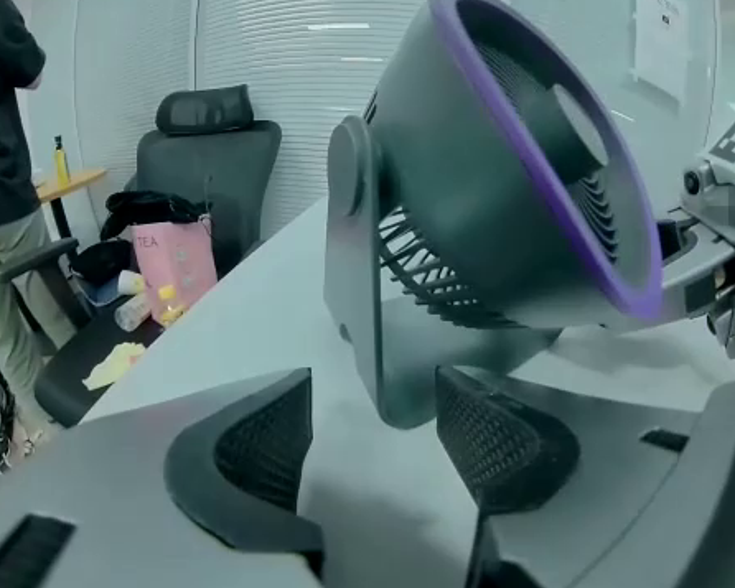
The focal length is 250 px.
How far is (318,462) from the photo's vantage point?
4.17 inches

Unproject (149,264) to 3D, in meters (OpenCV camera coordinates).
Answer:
(-0.465, -0.046, 0.434)

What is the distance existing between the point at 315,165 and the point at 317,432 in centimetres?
87.6

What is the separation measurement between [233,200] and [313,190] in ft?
0.98

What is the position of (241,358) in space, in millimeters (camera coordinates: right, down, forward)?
(-78, 41, 147)

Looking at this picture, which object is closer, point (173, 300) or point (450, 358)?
point (450, 358)

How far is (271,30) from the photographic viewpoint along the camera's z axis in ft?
1.74

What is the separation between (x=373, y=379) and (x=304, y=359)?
0.07 metres

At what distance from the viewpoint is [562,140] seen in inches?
2.35

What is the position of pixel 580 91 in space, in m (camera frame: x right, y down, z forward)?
(0.123, -0.111, 0.085)

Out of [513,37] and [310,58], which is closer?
[513,37]

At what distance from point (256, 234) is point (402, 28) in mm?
796

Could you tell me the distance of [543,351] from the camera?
0.16 meters

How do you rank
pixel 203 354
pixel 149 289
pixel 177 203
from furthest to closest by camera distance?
pixel 149 289 → pixel 177 203 → pixel 203 354

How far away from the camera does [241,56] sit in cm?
58.8

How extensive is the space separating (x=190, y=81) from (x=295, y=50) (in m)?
0.47

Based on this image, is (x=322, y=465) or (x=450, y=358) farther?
(x=450, y=358)

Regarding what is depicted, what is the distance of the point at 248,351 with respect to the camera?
0.499 ft

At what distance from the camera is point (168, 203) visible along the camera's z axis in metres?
0.39

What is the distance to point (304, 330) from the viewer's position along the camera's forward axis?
0.17m

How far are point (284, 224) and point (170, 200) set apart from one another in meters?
0.58

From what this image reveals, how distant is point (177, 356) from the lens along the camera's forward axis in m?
0.14

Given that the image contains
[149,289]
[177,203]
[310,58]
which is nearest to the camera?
[177,203]
